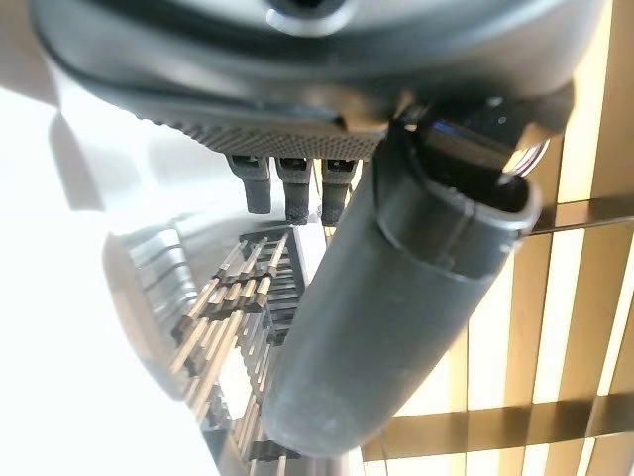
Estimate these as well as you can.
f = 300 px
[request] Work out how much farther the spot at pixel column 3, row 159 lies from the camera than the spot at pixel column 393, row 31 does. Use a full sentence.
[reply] The depth offset of the spot at pixel column 3, row 159 relative to the spot at pixel column 393, row 31 is 3.0 cm.
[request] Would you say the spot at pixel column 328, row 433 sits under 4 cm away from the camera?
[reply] no
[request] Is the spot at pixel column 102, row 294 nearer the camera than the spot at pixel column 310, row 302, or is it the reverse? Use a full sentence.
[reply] The nearer to the camera, of the spot at pixel column 102, row 294 and the spot at pixel column 310, row 302, is the spot at pixel column 310, row 302.
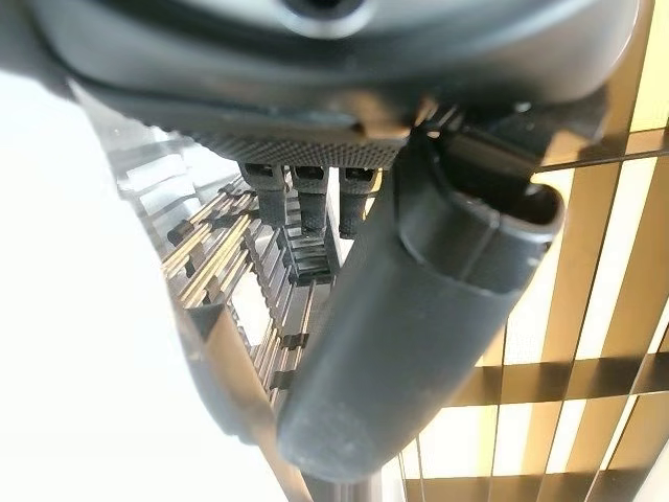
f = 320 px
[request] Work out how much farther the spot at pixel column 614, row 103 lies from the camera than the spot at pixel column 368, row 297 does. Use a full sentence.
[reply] The depth offset of the spot at pixel column 614, row 103 relative to the spot at pixel column 368, row 297 is 55.8 cm.
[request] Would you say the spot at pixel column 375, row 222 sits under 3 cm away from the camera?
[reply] no
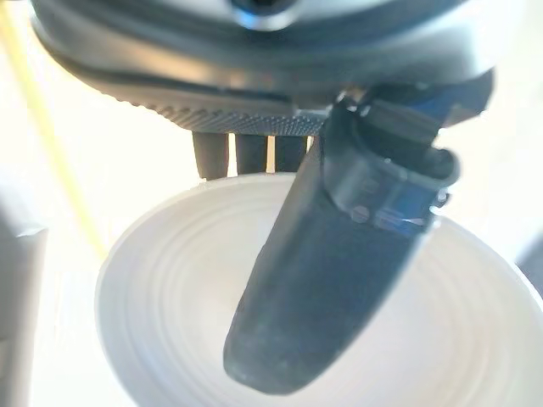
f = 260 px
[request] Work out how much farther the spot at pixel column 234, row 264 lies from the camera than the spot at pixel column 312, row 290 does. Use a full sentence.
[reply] The depth offset of the spot at pixel column 234, row 264 relative to the spot at pixel column 312, row 290 is 8.0 cm.
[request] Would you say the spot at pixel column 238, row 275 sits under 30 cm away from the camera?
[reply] yes
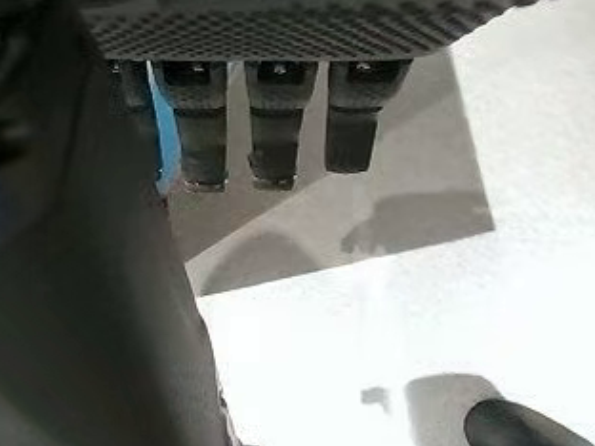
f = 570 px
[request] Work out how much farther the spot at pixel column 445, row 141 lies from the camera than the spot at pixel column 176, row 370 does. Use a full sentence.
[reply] The depth offset of the spot at pixel column 445, row 141 relative to the spot at pixel column 176, row 370 is 63.2 cm.
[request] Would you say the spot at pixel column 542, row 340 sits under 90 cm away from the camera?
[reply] yes
